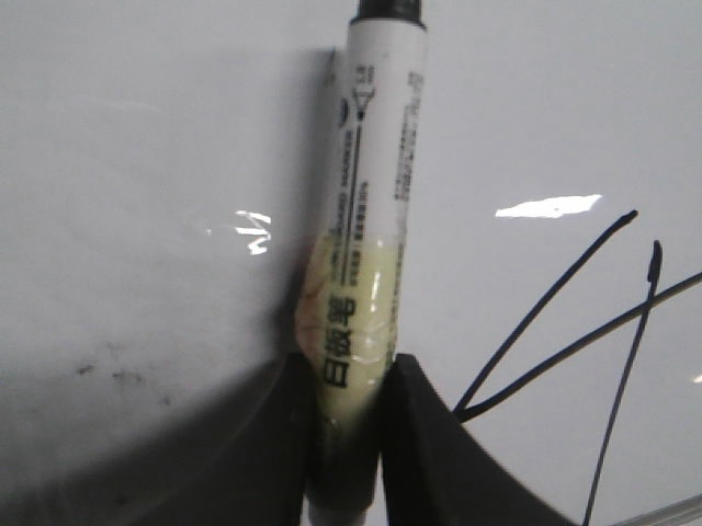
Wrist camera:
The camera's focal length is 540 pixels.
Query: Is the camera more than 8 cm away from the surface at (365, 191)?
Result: Yes.
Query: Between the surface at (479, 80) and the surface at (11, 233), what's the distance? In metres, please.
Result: They're about 0.102 m apart.
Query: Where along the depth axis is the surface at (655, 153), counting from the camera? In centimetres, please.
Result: I'd say 15.0 cm.
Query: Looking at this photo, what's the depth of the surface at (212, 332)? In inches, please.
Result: Roughly 4.4 in from the viewpoint.
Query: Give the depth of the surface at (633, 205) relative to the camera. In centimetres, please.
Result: 15.1 cm from the camera.
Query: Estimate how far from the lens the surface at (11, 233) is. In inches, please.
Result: Close to 3.9 in.
